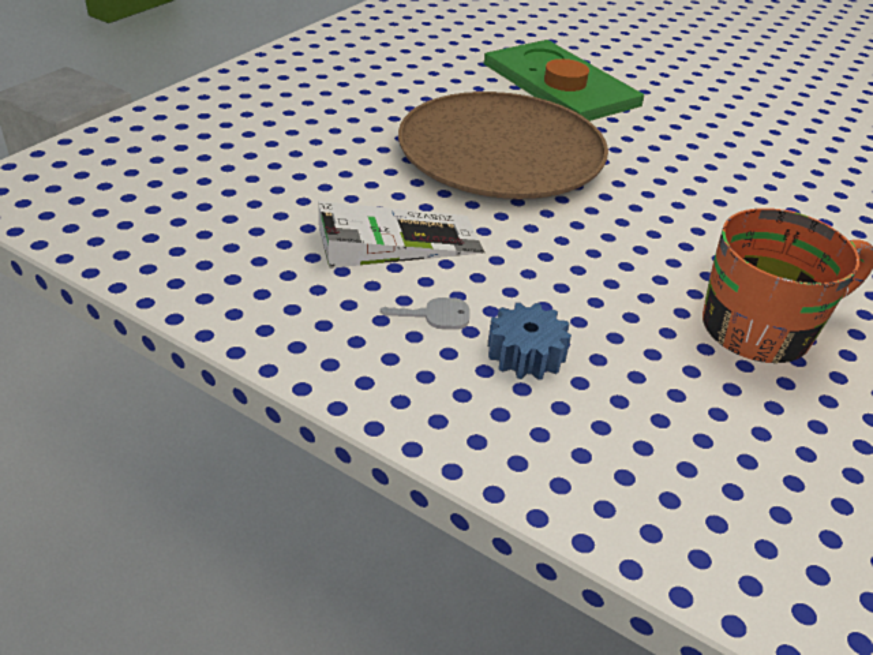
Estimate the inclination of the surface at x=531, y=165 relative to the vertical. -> About 90 deg
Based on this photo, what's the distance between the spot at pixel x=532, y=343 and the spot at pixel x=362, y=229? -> About 144 mm
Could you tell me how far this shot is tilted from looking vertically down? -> About 50 deg
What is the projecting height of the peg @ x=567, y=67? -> About 13 mm
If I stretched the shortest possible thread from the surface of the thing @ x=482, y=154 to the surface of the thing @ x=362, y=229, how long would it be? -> About 18 mm
